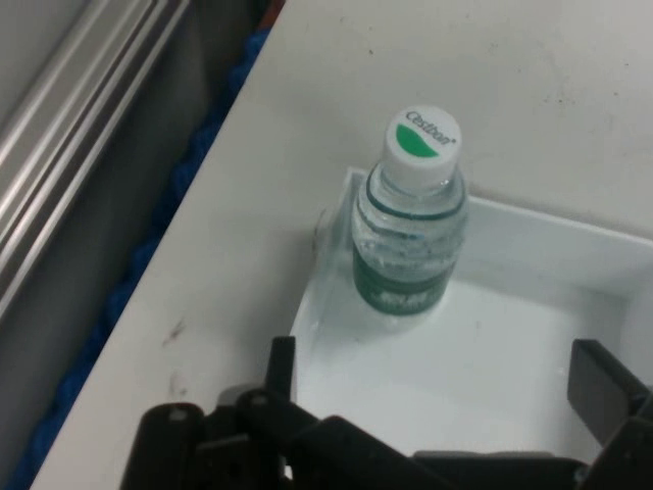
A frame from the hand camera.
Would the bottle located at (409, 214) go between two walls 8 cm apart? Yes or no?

Yes

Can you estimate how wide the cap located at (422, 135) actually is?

Looks like 3.3 cm.

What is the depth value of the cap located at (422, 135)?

I'd say 26.9 cm.

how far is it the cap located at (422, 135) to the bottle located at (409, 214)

My estimate is 4.4 cm.

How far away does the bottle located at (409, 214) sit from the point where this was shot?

Close to 29.8 cm.

